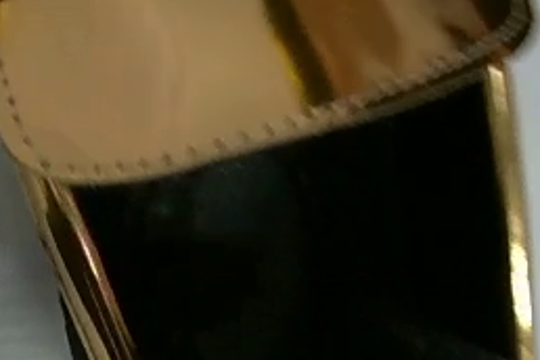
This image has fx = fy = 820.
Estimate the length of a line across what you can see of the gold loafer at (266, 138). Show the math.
Physical size ≈ 6.4 cm
Edges: (39, 220), (512, 51)
Size in pixels = √((512 − 39)² + (220 − 51)²) = 502 px
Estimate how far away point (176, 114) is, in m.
0.089
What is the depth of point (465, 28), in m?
0.098
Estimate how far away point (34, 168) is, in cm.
9.3
